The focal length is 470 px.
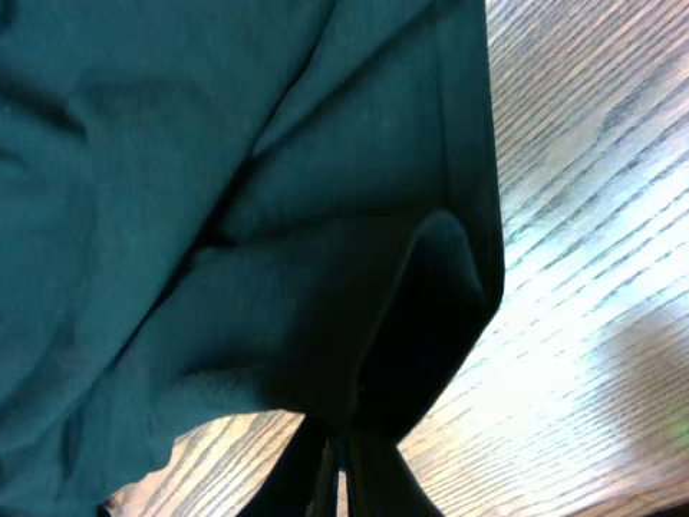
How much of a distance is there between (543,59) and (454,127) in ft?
0.129

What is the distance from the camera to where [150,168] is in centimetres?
20.4

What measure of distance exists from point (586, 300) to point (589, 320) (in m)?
0.011

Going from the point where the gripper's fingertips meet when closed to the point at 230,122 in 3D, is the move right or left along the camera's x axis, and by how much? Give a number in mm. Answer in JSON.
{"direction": "left", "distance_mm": 47}

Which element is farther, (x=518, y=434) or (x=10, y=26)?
(x=518, y=434)

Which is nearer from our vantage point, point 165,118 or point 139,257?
point 165,118

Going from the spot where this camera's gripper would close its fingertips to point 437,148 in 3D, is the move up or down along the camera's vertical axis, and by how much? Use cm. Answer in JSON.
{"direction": "up", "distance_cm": 8.0}

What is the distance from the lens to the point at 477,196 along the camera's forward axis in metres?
0.195

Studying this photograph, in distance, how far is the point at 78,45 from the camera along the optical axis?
0.623 feet

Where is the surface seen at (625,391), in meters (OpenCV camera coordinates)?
(0.138, 0.065, 0.229)

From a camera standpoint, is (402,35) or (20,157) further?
(20,157)

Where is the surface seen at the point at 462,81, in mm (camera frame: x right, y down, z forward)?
(46, -69, 180)

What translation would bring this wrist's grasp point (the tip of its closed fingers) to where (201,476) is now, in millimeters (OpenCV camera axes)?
(-102, 122, 239)

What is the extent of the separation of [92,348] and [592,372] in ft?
0.865

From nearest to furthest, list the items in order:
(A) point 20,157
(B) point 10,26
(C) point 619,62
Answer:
(C) point 619,62, (B) point 10,26, (A) point 20,157

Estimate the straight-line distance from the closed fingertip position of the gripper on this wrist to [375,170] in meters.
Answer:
0.126

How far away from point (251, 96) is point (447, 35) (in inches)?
3.14

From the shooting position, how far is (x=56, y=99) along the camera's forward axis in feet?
0.658

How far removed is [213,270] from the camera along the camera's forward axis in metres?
0.225

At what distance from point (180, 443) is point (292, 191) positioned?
0.214 metres

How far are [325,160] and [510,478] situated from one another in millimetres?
214

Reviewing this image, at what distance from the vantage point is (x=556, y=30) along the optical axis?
167mm

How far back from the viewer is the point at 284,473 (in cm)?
6.4

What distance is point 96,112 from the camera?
0.199 m

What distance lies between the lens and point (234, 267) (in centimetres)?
22.0

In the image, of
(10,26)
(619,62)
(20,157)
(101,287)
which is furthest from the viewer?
(101,287)

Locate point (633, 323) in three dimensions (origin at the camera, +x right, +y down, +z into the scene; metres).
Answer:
(0.132, 0.030, 0.212)
